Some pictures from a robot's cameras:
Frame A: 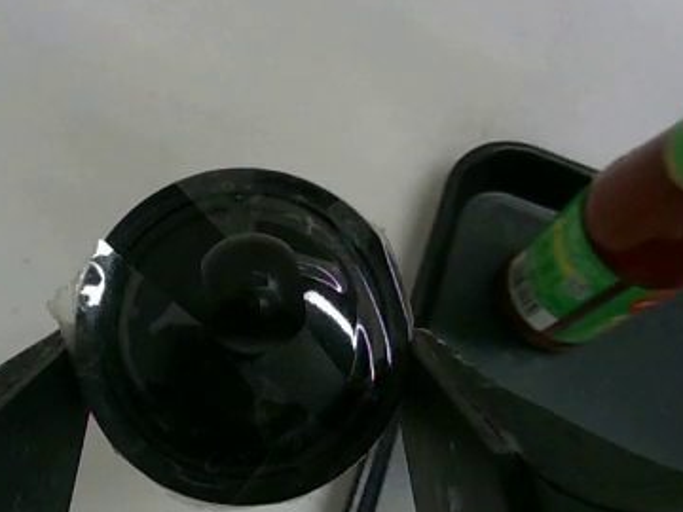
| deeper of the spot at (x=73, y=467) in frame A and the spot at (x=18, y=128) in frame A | The spot at (x=18, y=128) in frame A. |
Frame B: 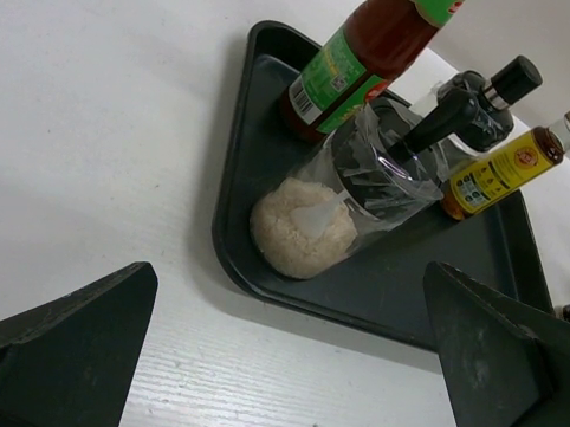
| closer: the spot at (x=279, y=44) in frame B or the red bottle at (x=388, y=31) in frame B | The red bottle at (x=388, y=31) in frame B. |
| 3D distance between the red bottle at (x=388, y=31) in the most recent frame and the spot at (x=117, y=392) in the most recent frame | 251 millimeters. |
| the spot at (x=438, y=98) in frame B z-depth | 332 millimeters. |
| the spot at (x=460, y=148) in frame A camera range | 395 millimeters. |
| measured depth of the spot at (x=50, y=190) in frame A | 336 millimeters. |
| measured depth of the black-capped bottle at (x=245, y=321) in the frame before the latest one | 111 millimeters. |
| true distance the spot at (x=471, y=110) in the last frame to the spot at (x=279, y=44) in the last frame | 218 millimeters. |
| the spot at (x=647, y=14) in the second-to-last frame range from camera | 465 millimeters. |
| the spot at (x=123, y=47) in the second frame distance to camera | 304 millimeters. |
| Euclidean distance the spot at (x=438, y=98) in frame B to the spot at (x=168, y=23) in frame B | 203 millimeters. |
